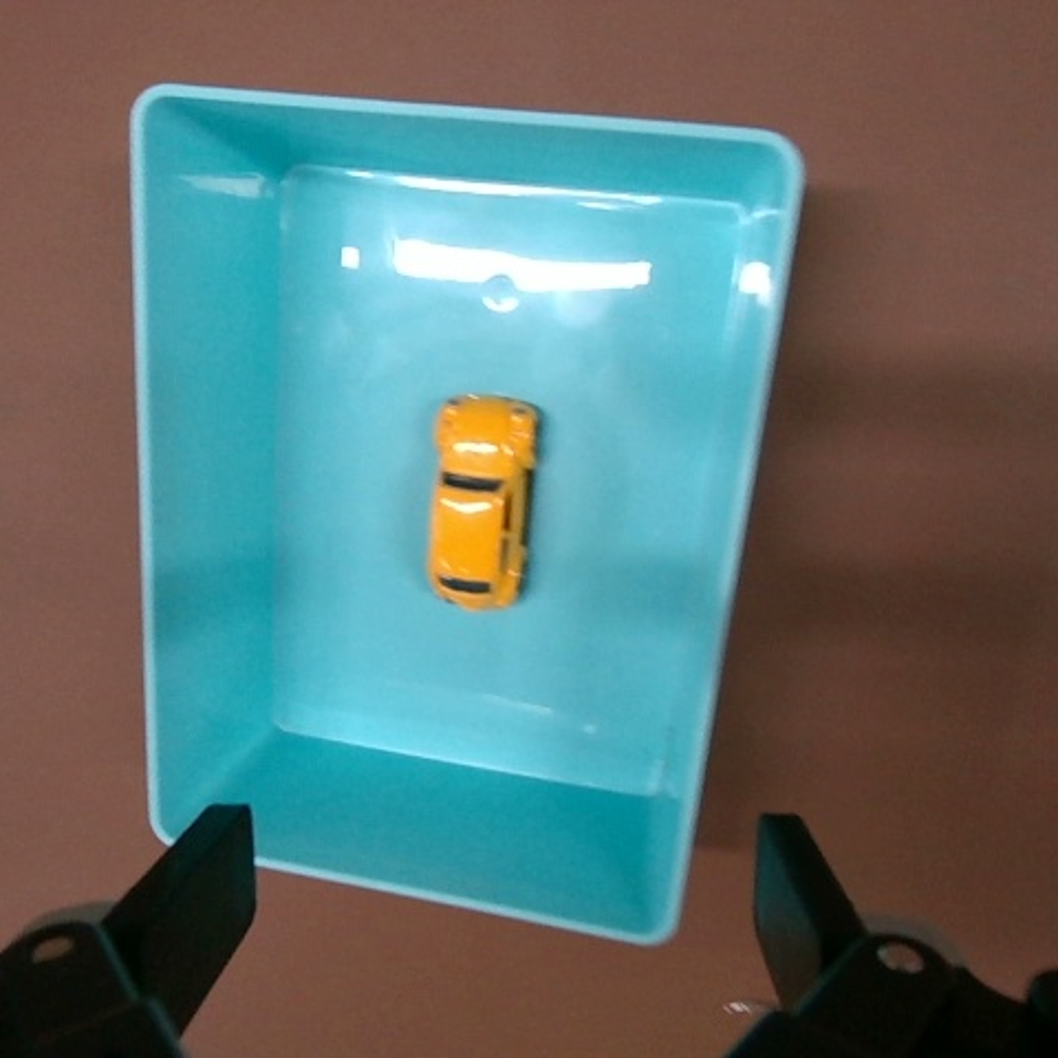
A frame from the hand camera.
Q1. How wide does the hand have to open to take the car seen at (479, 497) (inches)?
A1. Roughly 1.8 in

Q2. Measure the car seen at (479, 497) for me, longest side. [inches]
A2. Roughly 4.1 in

